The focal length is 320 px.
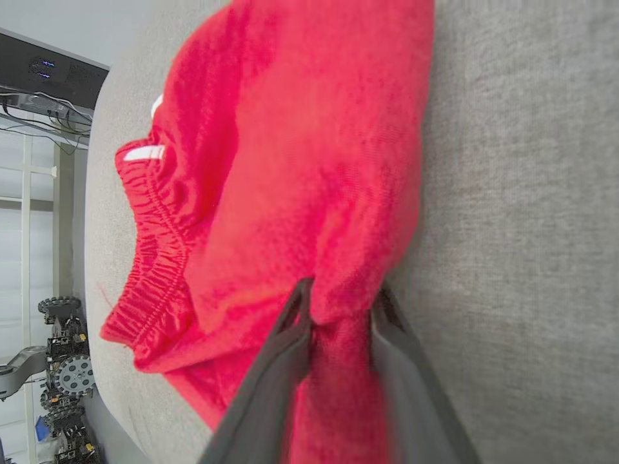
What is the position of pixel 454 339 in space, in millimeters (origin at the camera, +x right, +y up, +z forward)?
(45, -34, 93)

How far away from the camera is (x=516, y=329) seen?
0.080 meters

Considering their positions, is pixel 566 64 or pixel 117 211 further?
pixel 117 211

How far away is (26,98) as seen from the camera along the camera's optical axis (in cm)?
125.1

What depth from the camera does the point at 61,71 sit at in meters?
1.298

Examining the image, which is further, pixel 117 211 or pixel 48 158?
pixel 48 158

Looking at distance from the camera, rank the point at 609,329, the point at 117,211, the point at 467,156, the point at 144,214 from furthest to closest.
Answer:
1. the point at 117,211
2. the point at 144,214
3. the point at 467,156
4. the point at 609,329

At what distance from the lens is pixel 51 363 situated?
1.572m

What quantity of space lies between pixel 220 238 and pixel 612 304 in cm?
12.9

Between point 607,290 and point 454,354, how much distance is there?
1.70 inches

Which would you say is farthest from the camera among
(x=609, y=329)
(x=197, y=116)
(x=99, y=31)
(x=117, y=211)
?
(x=99, y=31)

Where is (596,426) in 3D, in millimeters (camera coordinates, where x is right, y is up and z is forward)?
(69, -47, 65)

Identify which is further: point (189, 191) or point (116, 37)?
point (116, 37)

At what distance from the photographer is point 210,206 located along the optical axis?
157 millimetres

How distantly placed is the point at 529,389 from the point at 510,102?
0.265ft

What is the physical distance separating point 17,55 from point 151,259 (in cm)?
155.5

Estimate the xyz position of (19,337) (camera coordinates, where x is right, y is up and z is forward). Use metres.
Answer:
(-1.741, -0.634, 1.948)

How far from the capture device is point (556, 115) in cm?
7.9

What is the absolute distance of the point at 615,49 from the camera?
0.234ft

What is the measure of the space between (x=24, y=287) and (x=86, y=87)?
53.45 inches

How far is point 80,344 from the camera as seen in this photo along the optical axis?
1.652 metres

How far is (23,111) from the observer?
4.397 ft

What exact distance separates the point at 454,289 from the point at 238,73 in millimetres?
120
